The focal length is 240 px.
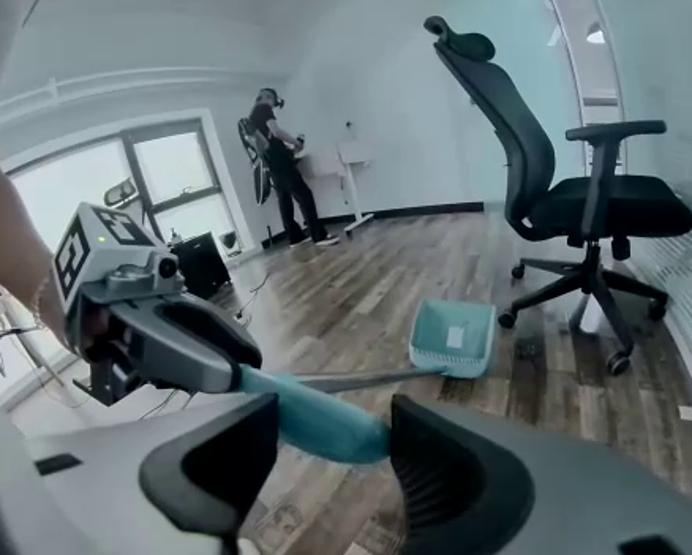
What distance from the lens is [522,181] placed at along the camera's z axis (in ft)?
1.90

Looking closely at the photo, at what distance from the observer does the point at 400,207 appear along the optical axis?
2.63m

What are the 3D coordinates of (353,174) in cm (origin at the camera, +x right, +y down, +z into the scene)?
(8.9, -122.8, 272.9)

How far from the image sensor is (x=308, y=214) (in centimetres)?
244.9

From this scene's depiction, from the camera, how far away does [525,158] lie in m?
0.56

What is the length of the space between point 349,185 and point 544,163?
81.20 inches

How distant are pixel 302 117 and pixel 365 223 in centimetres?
159.3

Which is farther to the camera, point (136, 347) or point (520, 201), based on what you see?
point (520, 201)

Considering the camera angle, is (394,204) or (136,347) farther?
(394,204)

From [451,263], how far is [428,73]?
72.69 inches

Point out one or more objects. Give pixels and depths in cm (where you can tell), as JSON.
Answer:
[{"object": "teal grip", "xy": [318, 416], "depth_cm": 9.8}, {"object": "black office chair", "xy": [577, 209]}]

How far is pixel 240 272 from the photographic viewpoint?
2296 mm

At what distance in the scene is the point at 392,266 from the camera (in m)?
1.51

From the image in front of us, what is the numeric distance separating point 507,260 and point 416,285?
56.2cm

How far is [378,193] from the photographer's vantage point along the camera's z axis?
268.9 cm

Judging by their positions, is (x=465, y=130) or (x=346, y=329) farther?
(x=465, y=130)

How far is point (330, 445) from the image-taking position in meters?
0.09

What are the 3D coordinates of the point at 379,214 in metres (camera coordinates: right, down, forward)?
(0.410, -0.762, 2.815)
